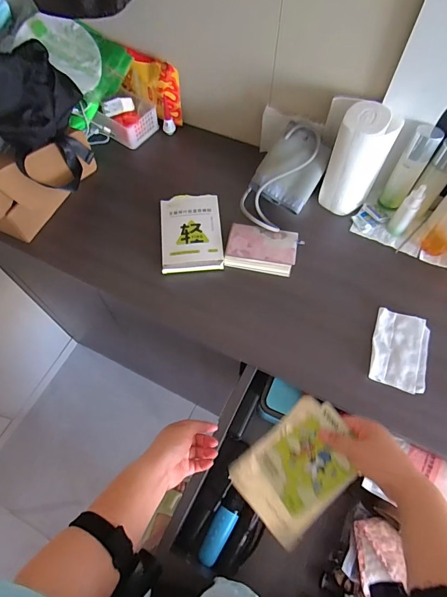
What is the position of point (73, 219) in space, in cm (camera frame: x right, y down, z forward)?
(-35.0, -18.3, 83.8)

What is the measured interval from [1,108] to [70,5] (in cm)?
25.4

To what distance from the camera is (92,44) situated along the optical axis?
2.649ft

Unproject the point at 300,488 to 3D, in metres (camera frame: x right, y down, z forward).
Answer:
(0.098, 0.242, 0.452)

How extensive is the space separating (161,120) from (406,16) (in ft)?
1.73

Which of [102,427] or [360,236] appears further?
[102,427]

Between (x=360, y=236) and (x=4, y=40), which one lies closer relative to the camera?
(x=360, y=236)

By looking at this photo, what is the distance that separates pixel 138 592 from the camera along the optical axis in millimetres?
384

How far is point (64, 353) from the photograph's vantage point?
4.428ft

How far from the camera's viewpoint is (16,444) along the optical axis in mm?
1275

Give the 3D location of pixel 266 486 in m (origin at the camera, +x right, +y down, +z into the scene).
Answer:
(0.057, 0.249, 0.469)

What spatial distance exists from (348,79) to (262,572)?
0.95m

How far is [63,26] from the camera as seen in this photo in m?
0.82

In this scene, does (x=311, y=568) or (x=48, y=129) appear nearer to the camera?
(x=311, y=568)

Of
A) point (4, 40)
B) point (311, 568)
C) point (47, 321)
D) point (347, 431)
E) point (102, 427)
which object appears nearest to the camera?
point (347, 431)

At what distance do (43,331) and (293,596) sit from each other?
1006 mm

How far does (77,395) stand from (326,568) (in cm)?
113.2

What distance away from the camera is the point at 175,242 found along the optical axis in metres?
0.72

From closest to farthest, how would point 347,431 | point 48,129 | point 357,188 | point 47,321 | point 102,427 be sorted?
point 347,431, point 48,129, point 357,188, point 47,321, point 102,427

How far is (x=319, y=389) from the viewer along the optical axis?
0.65 m

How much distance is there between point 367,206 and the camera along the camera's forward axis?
0.76 metres

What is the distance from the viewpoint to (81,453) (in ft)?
4.62

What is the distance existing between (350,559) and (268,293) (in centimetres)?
45.0
